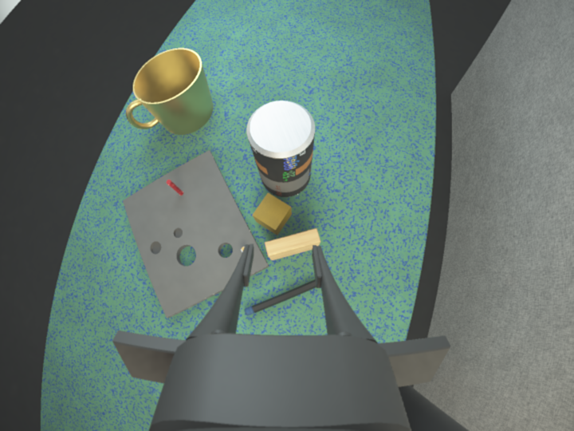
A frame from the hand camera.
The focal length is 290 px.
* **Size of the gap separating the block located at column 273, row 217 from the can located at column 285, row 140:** 0.8 cm
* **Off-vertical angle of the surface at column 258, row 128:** 90°
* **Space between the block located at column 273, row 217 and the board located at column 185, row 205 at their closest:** 1.2 cm
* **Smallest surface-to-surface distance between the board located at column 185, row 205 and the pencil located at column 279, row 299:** 3.2 cm
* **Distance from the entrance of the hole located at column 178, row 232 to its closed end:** 0.6 cm
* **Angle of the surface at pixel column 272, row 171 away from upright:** 0°
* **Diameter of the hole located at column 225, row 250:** 1.9 cm
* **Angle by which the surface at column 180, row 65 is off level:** 86°
